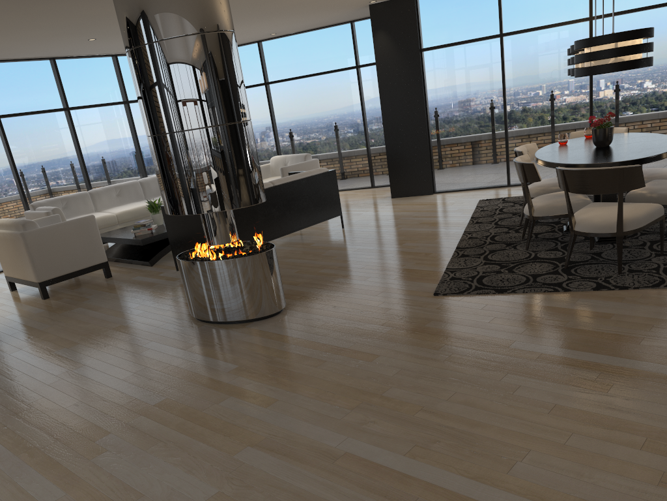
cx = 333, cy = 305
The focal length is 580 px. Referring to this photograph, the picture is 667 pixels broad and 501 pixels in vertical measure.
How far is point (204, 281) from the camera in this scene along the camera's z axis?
4.47 m

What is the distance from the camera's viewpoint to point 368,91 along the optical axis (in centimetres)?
976

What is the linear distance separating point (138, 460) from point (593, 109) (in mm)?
7410

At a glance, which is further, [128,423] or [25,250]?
[25,250]

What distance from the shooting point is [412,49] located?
809cm

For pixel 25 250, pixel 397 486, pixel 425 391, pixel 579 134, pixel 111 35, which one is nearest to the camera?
pixel 397 486

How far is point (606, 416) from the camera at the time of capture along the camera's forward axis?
261 cm

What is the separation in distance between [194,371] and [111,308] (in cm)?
212

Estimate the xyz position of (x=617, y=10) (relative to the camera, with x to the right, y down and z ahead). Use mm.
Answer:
(3575, -3703, 7230)

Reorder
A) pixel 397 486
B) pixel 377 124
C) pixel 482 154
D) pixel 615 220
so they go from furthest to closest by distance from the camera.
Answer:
pixel 377 124 > pixel 482 154 > pixel 615 220 > pixel 397 486

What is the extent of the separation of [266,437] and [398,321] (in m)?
1.54

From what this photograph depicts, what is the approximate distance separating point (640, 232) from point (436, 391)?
3255mm

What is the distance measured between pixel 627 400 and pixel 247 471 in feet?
5.90

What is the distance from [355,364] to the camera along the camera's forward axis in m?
3.51

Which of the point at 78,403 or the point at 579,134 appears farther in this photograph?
the point at 579,134

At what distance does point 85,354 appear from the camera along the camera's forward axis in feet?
14.5

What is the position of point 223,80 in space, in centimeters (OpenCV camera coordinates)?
(-76, -155, 396)

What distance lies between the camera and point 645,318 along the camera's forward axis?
3.52 m

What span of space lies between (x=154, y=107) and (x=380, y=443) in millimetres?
2911

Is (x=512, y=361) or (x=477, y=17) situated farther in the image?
(x=477, y=17)

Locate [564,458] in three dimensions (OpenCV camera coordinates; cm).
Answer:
(95, 63, 237)

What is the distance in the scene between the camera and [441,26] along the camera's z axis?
26.1 feet

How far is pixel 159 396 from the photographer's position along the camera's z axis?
11.5 ft
